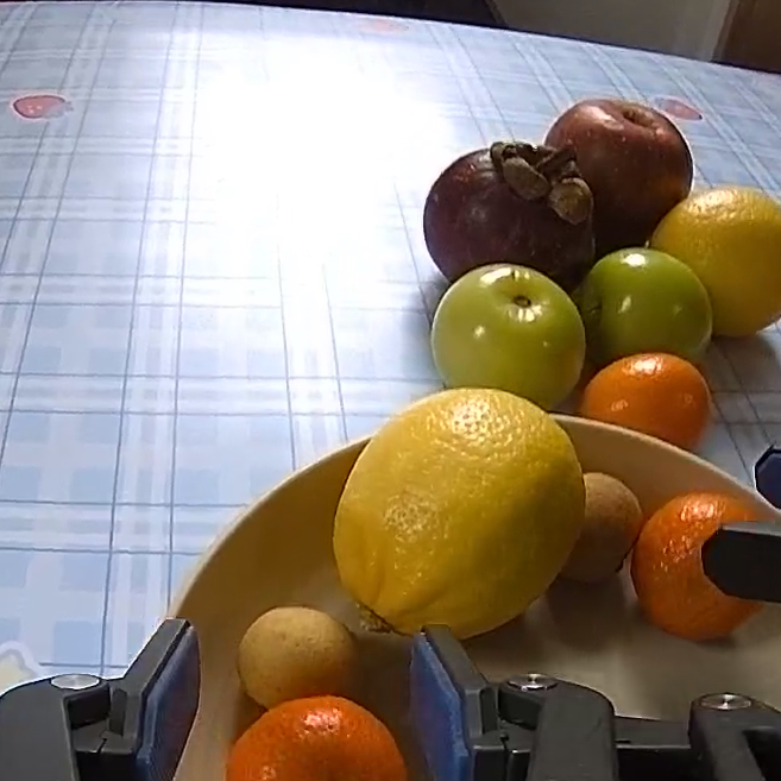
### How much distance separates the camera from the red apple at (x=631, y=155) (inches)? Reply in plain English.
Looking through the camera, the red apple at (x=631, y=155) is about 12.0 in away.

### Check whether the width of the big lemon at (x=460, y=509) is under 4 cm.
no

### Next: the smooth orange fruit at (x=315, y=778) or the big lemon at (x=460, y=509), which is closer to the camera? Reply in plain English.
Between the smooth orange fruit at (x=315, y=778) and the big lemon at (x=460, y=509), the one more in the foreground is the smooth orange fruit.

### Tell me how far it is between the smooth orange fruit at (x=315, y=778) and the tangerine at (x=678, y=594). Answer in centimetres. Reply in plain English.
As the crow flies, the smooth orange fruit at (x=315, y=778) to the tangerine at (x=678, y=594) is 10.5 cm.

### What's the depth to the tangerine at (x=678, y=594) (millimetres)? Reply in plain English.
The tangerine at (x=678, y=594) sits 206 mm from the camera.

